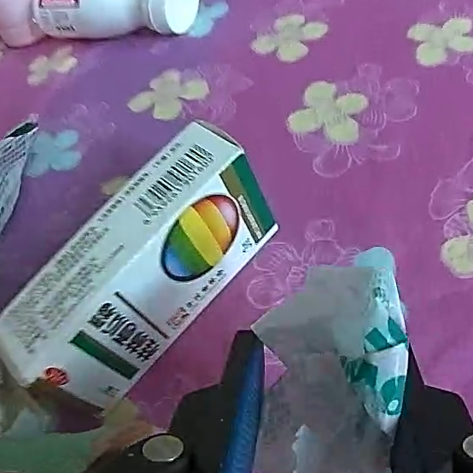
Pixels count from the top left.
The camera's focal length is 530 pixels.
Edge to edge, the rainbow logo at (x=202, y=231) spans 33 millimetres.
